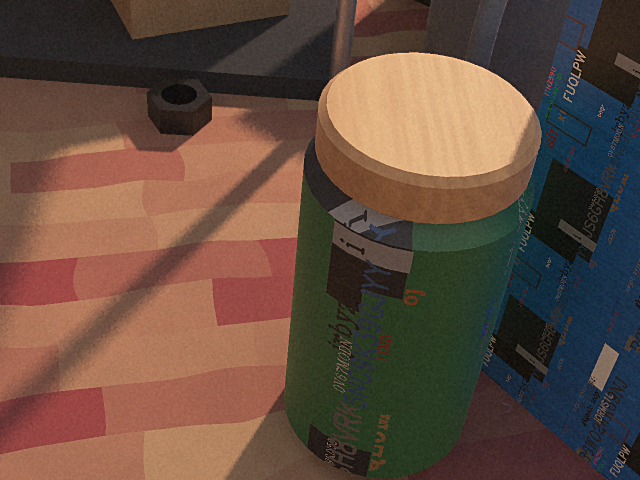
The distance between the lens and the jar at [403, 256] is 23.0 centimeters.
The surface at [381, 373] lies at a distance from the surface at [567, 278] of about 6.8 centimeters.
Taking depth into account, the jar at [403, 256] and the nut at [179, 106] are 21.7 centimeters apart.
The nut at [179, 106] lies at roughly 42.0 centimeters from the camera.
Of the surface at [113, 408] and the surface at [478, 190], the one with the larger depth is the surface at [113, 408].
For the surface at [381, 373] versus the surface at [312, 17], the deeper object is the surface at [312, 17].
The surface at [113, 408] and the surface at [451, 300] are 13.3 centimeters apart.
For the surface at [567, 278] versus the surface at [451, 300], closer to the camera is the surface at [451, 300].
